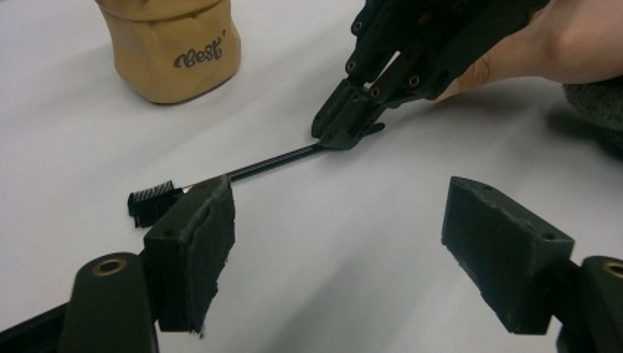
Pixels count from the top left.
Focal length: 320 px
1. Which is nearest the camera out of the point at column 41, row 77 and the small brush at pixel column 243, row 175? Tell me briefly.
The small brush at pixel column 243, row 175 is nearer the lens.
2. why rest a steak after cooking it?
So it keeps more of its juices
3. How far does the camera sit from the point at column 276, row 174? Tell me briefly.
Somewhere near 7.8 in.
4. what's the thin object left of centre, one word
Brush
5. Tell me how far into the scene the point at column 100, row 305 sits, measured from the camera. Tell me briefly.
Depth: 2.2 in.
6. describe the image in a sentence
A hand-operated black gripper holds a small black brush over a white surface, with a tan container behind and another gripper's open jaws in the foreground.
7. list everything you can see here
A small black brush, a tan container, a hand with a black gripper, and two gripper jaws in front, over a white surface.
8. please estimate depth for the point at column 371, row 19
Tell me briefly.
The camera is 6.9 in from the point at column 371, row 19.
